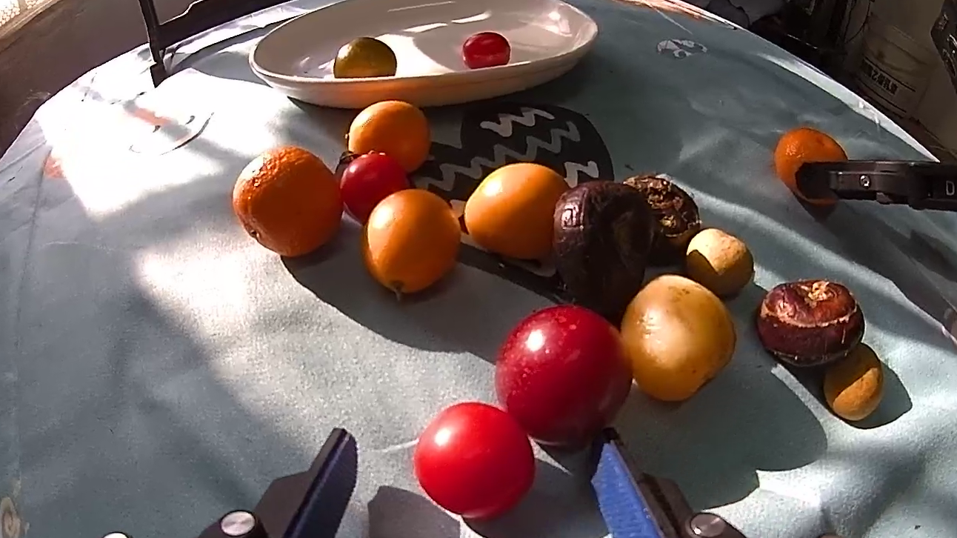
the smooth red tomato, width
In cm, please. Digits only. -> 3.1
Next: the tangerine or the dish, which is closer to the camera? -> tangerine
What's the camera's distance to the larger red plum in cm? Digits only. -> 11.3
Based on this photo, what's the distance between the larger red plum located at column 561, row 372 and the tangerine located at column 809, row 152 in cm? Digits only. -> 19.1
